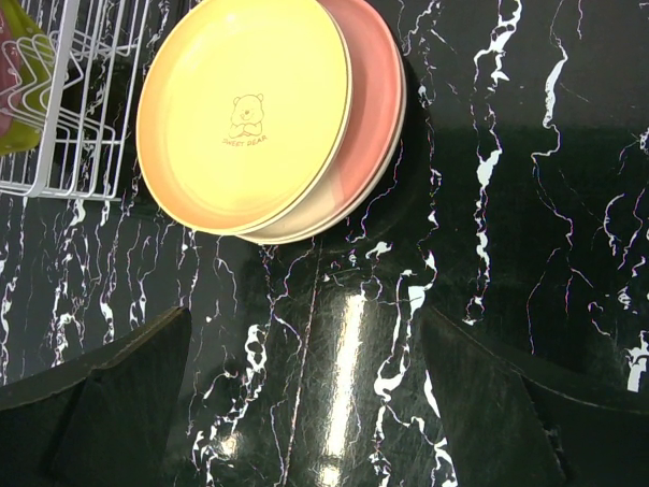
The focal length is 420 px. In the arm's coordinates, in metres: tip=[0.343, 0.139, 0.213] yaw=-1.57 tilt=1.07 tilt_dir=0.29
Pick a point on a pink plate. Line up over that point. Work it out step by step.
Pink plate: pixel (377, 108)
Spot straight below the gripper: (429, 316)
Error right in the picture ~ -0.017 m
Error up in the picture ~ 0.148 m
Picture right, in the arm's axes = (cos(yaw), sin(yaw)) = (cos(-1.57), sin(-1.57)) = (0.001, -1.000)
Picture up, in the arm's axes = (-sin(yaw), cos(yaw)) = (1.000, 0.001)
Move = error right * picture right + error up * picture up = -0.017 * (0.001, -1.000) + 0.148 * (1.000, 0.001) = (0.148, 0.017) m
Target = tip + move = (0.343, 0.139) + (0.148, 0.017) = (0.491, 0.156) m
Length of the move = sqrt(0.148**2 + 0.017**2) = 0.149 m
Lined up already (within 0.02 m)? 0.149 >= 0.02, so no
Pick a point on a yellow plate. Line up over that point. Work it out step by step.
Yellow plate: pixel (244, 110)
Spot straight below the gripper: (429, 316)
Error right in the picture ~ -0.131 m
Error up in the picture ~ 0.172 m
Picture right, in the arm's axes = (cos(yaw), sin(yaw)) = (cos(-1.57), sin(-1.57)) = (0.001, -1.000)
Picture up, in the arm's axes = (-sin(yaw), cos(yaw)) = (1.000, 0.001)
Move = error right * picture right + error up * picture up = -0.131 * (0.001, -1.000) + 0.172 * (1.000, 0.001) = (0.172, 0.131) m
Target = tip + move = (0.343, 0.139) + (0.172, 0.131) = (0.515, 0.270) m
Length of the move = sqrt(0.172**2 + 0.131**2) = 0.216 m
Lined up already (within 0.02 m)? 0.216 >= 0.02, so no
